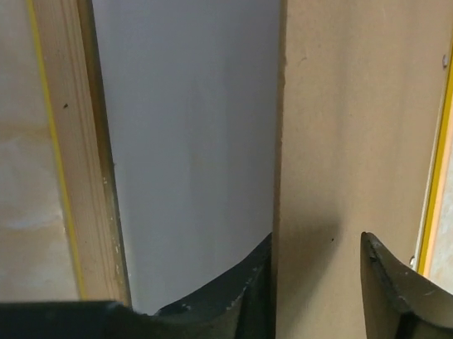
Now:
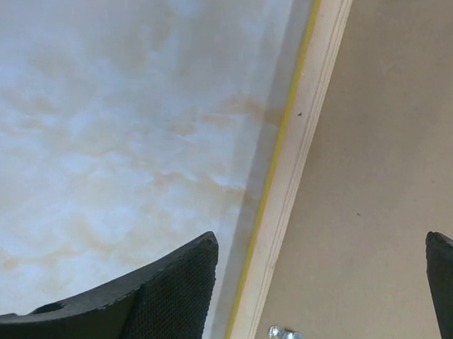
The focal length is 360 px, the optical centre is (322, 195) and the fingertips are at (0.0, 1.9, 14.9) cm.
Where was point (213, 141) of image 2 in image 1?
out of view
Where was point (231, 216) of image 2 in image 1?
[55, 255]
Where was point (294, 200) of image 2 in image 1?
[105, 208]
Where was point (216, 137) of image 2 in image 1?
out of view
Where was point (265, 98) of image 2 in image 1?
[27, 112]
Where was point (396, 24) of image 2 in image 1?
out of view
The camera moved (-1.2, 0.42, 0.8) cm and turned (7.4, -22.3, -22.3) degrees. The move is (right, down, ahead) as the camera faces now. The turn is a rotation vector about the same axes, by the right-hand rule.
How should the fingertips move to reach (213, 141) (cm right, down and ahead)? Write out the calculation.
In image 1: out of view, so can't triangulate
Depth ≈ 19.3 cm
Right of the camera = (x - centre x) × depth / focal length = (213 - 322) × 19.3 / 360 = -5.8 cm
Down from the camera = (y - centre y) × depth / focal length = (141 - 195) × 19.3 / 360 = -2.9 cm
Offset = (right, down, depth) - fingertips = (-5.8, -2.9, 19.3) - (0.0, 1.9, 14.9) = (-5.8, -4.8, 4.4) cm
Between the fingers? no
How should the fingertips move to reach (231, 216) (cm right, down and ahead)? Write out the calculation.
In image 1: (55, 255)
Lens distortion: small, but there's too little parallax to triangulate reliably
Depth ≈ 21.0 cm
Right of the camera = (x - centre x) × depth / focal length = (231 - 322) × 21.0 / 360 = -5.3 cm
Down from the camera = (y - centre y) × depth / focal length = (216 - 195) × 21.0 / 360 = 1.2 cm
Offset = (right, down, depth) - fingertips = (-5.3, 1.2, 21.0) - (0.0, 1.9, 14.9) = (-5.3, -0.7, 6.1) cm
Between the fingers? no
